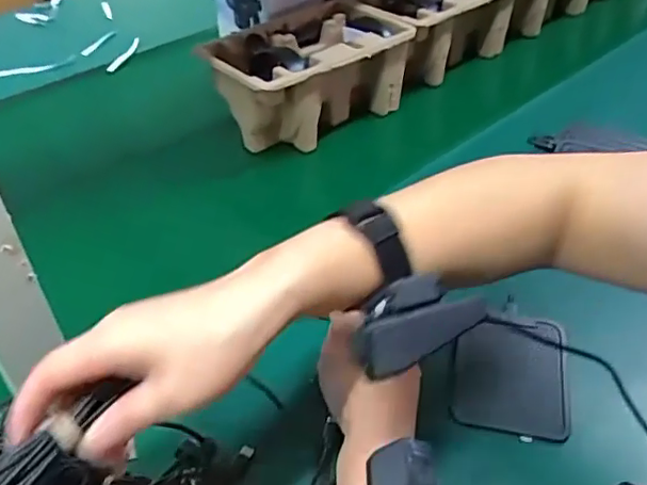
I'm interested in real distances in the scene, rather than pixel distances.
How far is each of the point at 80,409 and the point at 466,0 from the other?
26.44 inches

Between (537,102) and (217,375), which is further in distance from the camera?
(537,102)

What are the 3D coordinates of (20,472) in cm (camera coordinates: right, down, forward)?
(-13.8, 10.5, 29.0)

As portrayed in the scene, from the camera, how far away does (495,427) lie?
42.8cm

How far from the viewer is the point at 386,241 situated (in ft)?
1.064

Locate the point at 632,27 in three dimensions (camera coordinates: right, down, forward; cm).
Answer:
(55.8, -38.9, 108.5)

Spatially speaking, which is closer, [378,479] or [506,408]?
[378,479]

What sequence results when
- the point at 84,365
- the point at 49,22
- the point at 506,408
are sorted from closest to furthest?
1. the point at 84,365
2. the point at 506,408
3. the point at 49,22

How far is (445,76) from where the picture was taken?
2.652ft

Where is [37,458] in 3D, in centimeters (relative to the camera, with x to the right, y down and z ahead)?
(-13.3, 10.0, 29.4)

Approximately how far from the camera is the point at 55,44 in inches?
42.27

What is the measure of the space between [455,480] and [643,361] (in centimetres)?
17.3

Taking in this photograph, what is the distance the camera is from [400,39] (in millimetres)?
684

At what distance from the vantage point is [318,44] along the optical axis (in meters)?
0.729

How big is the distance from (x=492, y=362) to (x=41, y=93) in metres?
0.677

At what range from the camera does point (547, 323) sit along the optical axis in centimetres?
48.0

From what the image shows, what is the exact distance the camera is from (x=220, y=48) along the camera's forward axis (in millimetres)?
684

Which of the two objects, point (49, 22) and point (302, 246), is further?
point (49, 22)

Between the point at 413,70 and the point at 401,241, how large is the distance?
502 millimetres

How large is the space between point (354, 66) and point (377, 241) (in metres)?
0.403

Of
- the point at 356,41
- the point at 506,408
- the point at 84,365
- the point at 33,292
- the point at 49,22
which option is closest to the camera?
the point at 84,365

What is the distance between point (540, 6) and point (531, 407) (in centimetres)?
65.5

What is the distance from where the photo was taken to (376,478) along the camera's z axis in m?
0.316
